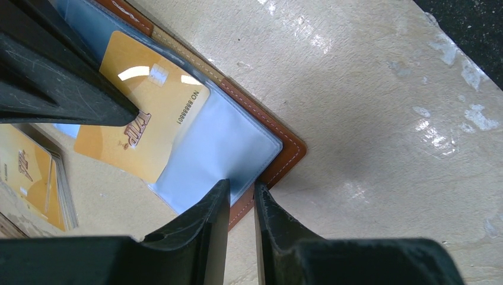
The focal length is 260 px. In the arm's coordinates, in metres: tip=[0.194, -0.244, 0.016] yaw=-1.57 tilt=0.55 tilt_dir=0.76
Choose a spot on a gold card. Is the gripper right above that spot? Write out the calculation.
Gold card: at (168, 95)
Spot straight below the gripper: (241, 186)
Offset right in the image: about -0.042 m
Offset up in the image: about 0.050 m
Image right, in the arm's axes = (cos(yaw), sin(yaw)) = (cos(-1.57), sin(-1.57)) = (0.001, -1.000)
Image up, in the arm's axes = (-sin(yaw), cos(yaw)) = (1.000, 0.001)
Move = offset right * image right + offset up * image up = -0.042 * (0.001, -1.000) + 0.050 * (1.000, 0.001) = (0.050, 0.042) m
New position = tip + move = (0.194, -0.244) + (0.050, 0.042) = (0.244, -0.202) m
Distance to move = sqrt(0.050^2 + 0.042^2) = 0.065 m
Lined up (within 0.02 m)? 0.065 >= 0.02, so no
